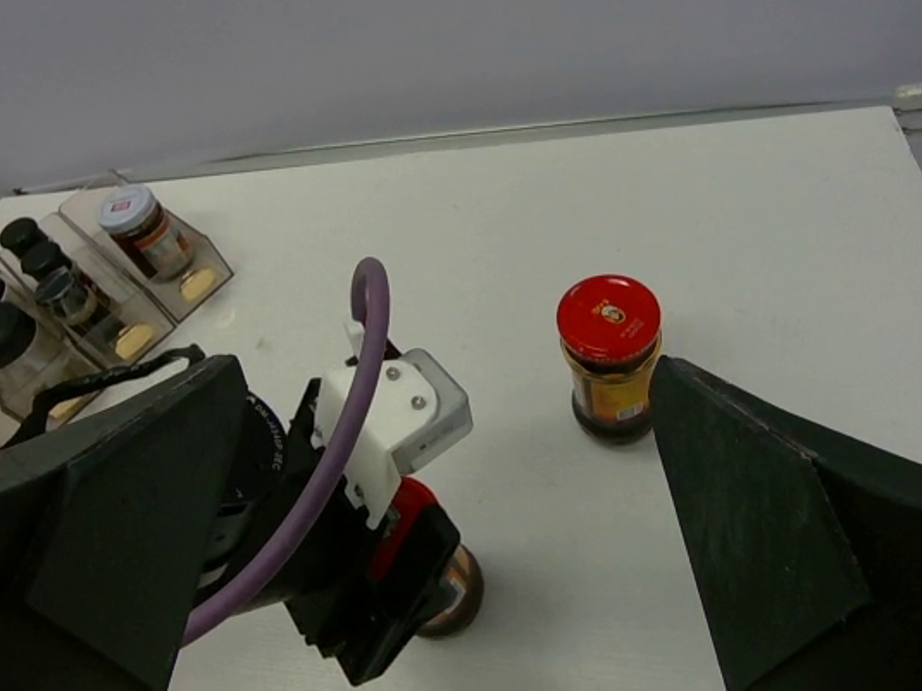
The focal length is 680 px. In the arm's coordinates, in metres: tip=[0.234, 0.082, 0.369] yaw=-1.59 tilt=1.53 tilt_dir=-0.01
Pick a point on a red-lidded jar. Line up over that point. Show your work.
Red-lidded jar: at (610, 316)
Where the gripper would land: (578, 664)
Offset right in the picture ≈ 0.052 m
Offset up in the picture ≈ 0.174 m
Picture right, in the arm's axes = (cos(yaw), sin(yaw)) = (cos(-1.59), sin(-1.59)) = (-0.019, -1.000)
Picture up, in the arm's axes = (-sin(yaw), cos(yaw)) = (1.000, -0.019)
Move = offset right × picture right + offset up × picture up = 0.052 × (-0.019, -1.000) + 0.174 × (1.000, -0.019) = (0.173, -0.055) m
New position = tip + move = (0.234, 0.082) + (0.173, -0.055) = (0.407, 0.027) m
Length of the move = √(0.173² + (-0.055)²) = 0.182 m
Lined up already (within 0.02 m)? 0.182 ≥ 0.02, so no
